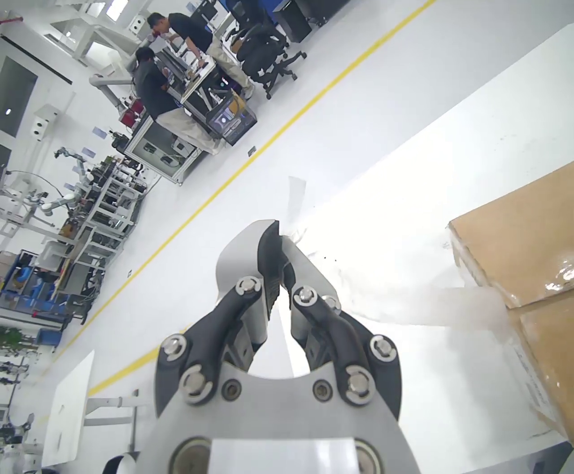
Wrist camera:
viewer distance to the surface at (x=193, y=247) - 229 cm.
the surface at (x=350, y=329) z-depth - 8 cm.
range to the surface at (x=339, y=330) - 8 cm.
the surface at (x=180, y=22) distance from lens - 234 cm.
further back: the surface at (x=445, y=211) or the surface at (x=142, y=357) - The surface at (x=142, y=357).
